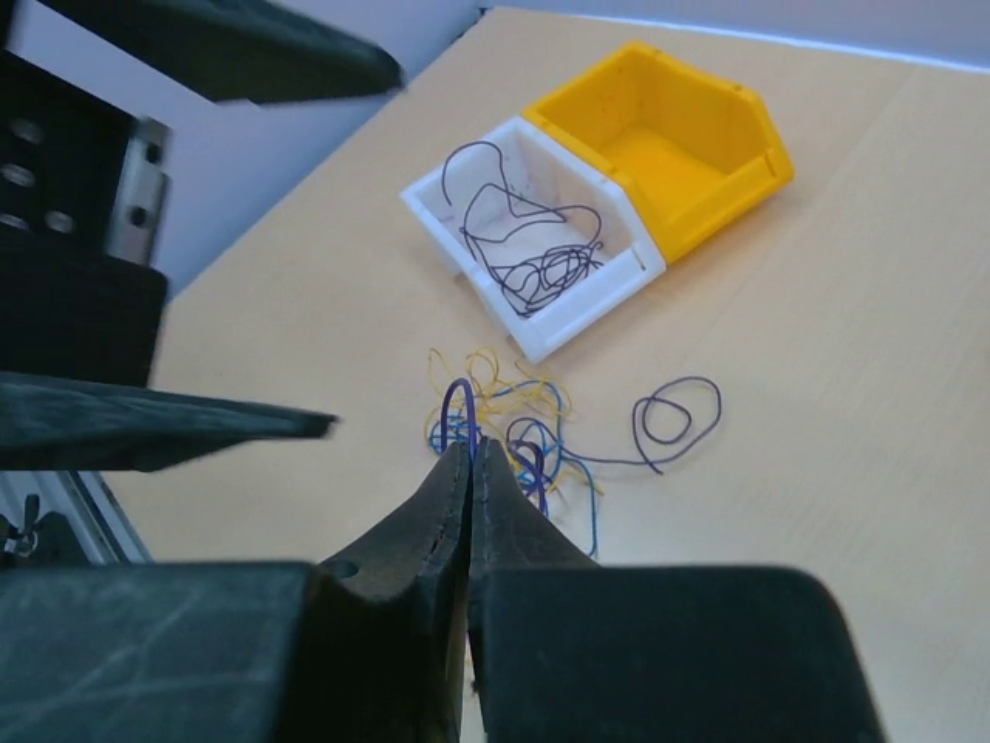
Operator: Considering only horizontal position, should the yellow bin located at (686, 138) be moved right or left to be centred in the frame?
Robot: Left.
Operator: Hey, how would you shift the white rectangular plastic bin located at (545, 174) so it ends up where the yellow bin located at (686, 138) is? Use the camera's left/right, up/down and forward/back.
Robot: Right by 122 mm, then up by 37 mm, then forward by 17 mm.
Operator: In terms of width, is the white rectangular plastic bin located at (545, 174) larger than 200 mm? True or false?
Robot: False.
